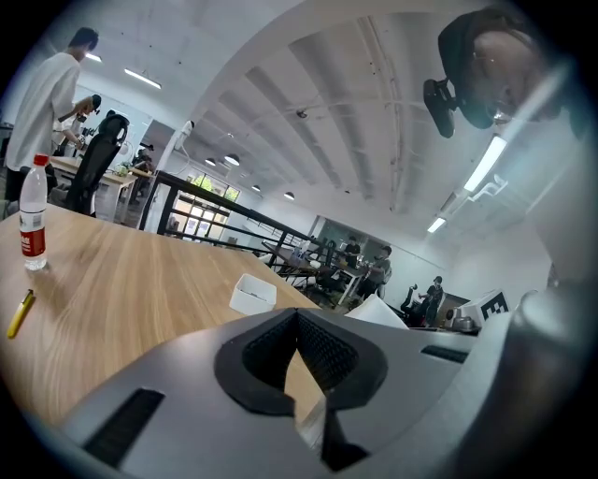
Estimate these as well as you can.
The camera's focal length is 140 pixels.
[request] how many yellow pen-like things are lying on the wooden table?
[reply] just one
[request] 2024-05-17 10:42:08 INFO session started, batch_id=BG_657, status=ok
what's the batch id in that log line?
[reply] BG_657
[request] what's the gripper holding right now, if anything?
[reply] nothing, it's empty
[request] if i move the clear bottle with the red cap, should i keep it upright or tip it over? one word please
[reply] upright
[request] In the actual world, the spot at pixel <215, 173> is how far from the spot at pixel <339, 199>?
[reply] 5.40m
